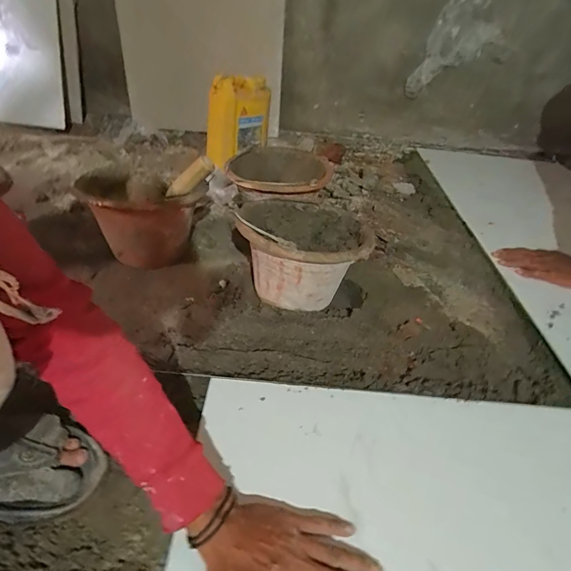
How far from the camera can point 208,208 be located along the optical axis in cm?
108.5

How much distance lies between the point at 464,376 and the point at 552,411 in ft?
0.417

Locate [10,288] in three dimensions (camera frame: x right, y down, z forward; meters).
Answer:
(-0.173, 0.002, 0.235)

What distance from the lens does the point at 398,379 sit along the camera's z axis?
2.012 feet

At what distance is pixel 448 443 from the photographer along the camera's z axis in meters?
0.497

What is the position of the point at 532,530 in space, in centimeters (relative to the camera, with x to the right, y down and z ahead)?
(28.6, 28.3, 43.1)

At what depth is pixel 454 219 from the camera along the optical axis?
1063mm

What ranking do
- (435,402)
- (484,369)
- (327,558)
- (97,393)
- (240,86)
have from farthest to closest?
(240,86) > (484,369) > (435,402) > (327,558) > (97,393)

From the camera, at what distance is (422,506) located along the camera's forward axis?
44.2 cm

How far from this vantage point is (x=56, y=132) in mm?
1471

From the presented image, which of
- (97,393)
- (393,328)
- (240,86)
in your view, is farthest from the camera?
(240,86)

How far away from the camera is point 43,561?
37.8 cm

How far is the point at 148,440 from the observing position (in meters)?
0.348

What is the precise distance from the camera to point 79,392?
1.132 ft

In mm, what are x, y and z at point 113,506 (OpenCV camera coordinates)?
(-195, 250, 421)

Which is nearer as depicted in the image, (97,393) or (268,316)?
(97,393)

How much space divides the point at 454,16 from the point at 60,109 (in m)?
1.510

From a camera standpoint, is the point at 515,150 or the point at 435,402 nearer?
the point at 435,402

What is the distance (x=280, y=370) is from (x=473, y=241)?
65.6 centimetres

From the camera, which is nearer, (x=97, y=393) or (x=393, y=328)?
(x=97, y=393)

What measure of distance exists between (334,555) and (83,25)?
1.925 m

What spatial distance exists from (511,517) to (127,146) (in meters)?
1.508

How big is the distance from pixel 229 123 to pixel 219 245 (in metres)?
0.556
